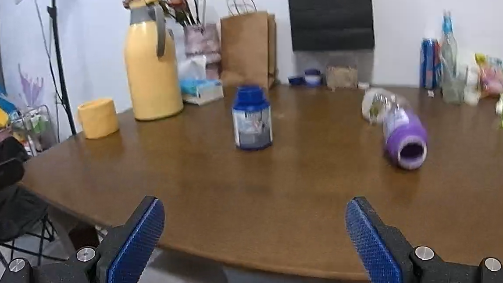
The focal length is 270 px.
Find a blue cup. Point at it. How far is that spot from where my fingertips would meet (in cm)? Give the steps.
Where the fingertips would meet: at (257, 199), depth ≈ 12.9 cm
Blue cup: at (252, 125), depth ≈ 41.9 cm
Forward = object depth - fingertip depth = 41.9 - 12.9 = 29.0 cm
Right of the fingertips ≈ -0.6 cm
Down from the fingertips ≈ -3.7 cm
Straight-line distance = sqrt(forward^2 + right^2 + down^2) = sqrt(29.0^2 + (-0.6)^2 + (-3.7)^2) = 29.2 cm
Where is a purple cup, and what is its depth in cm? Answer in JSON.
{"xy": [406, 138], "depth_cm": 30.9}
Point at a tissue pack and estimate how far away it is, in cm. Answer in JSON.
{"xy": [201, 90], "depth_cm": 74.2}
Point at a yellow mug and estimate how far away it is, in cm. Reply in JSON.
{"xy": [98, 119], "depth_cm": 54.2}
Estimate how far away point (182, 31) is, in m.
0.963
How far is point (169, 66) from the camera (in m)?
0.644
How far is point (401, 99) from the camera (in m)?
0.442
